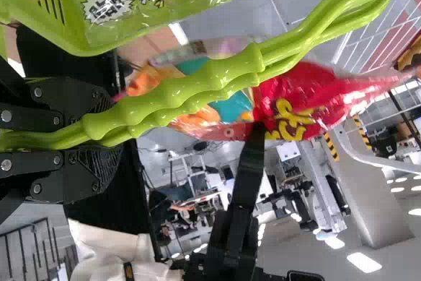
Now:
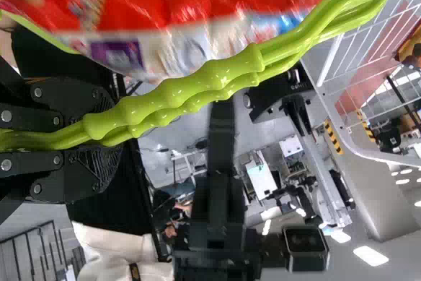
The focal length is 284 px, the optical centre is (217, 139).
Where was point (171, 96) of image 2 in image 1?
moved
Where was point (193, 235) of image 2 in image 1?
moved
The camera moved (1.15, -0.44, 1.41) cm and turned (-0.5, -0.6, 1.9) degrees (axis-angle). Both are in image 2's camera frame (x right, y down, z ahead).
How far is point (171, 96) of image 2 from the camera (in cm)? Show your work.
Same point in image 1: it moved, so can't triangulate
Estimated depth ~ 13.2 cm
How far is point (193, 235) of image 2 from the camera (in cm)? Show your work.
Same point in image 1: it moved, so can't triangulate
Estimated depth ~ 24.6 cm
